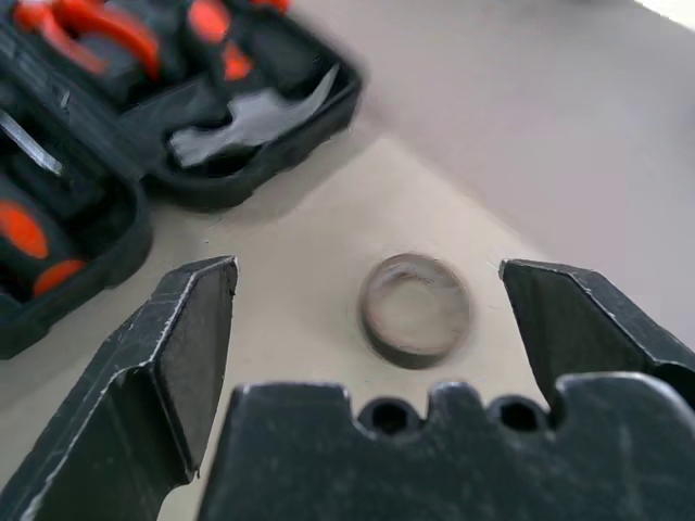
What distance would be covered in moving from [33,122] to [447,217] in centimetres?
23.5

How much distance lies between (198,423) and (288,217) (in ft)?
0.566

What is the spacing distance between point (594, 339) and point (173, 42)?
29.0cm

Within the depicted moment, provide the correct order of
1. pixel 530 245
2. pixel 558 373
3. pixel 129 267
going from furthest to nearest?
1. pixel 530 245
2. pixel 129 267
3. pixel 558 373

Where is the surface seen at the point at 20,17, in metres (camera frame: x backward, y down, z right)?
(-0.259, -0.146, -0.197)

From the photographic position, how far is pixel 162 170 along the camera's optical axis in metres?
0.214

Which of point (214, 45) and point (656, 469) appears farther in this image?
point (214, 45)

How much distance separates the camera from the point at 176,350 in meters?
0.064

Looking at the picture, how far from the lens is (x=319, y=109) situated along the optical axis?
0.249m

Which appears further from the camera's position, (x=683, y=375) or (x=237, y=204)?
(x=237, y=204)

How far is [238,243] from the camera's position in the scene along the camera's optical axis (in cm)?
22.0

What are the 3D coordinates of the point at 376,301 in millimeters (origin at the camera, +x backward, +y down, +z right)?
(-205, 22, 17)

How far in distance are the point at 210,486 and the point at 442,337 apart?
172 millimetres

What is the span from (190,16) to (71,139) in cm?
12.4

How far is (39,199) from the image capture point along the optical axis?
0.657 feet

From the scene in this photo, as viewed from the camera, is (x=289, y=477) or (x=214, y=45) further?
(x=214, y=45)

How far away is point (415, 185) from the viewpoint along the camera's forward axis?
10.52 inches

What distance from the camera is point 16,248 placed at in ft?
0.597

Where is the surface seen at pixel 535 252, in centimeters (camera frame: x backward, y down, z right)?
(-25.6, -0.2, 11.8)

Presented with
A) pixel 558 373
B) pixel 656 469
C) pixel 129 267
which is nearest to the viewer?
pixel 656 469

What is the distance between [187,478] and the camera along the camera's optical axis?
68mm

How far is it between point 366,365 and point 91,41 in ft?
0.840

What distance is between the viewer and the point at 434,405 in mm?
51
